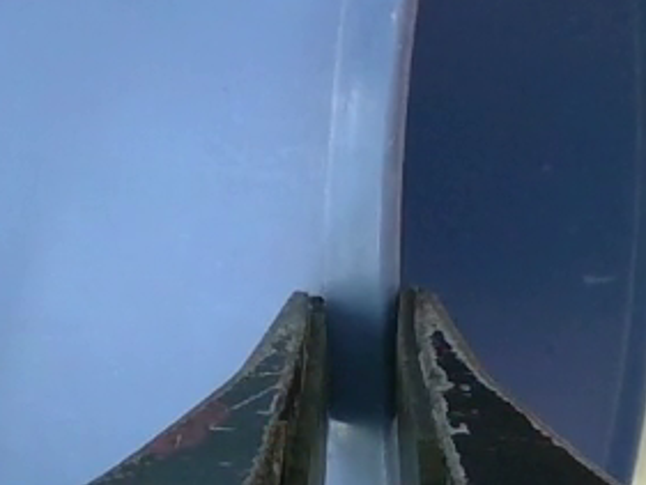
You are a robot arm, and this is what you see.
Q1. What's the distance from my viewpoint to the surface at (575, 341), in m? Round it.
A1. From the lens, the surface at (575, 341) is about 0.29 meters away.

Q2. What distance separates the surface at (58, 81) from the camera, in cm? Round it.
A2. The range from the camera to the surface at (58, 81) is 18 centimeters.

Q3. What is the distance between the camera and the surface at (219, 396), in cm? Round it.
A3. The depth of the surface at (219, 396) is 10 centimeters.

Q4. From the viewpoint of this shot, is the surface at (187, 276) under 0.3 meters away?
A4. Yes

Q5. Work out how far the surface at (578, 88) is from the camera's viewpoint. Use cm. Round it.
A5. In camera coordinates, the surface at (578, 88) has a depth of 28 centimeters.

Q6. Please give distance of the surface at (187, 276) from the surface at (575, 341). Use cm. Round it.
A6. The actual distance between the surface at (187, 276) and the surface at (575, 341) is close to 16 centimeters.

